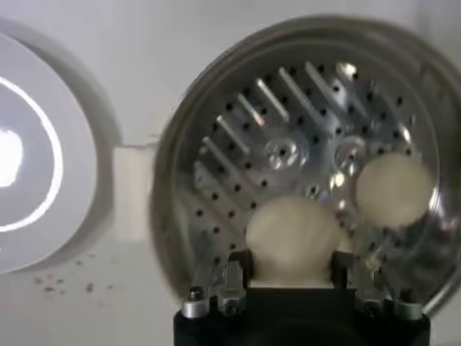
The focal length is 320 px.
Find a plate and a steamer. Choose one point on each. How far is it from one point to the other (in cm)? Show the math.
Plate: at (8, 162), depth ≈ 42.0 cm
Steamer: at (321, 157), depth ≈ 32.8 cm
Offset across the image ≈ 40.1 cm
Depth offset = 42.0 − 32.8 = 9.2 cm
Distance = √(offset across the image² + depth offset²) = √(40.1² + 9.2²) = 41.1 cm
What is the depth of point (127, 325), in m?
0.50
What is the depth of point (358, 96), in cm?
32.1
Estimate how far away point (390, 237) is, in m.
0.36
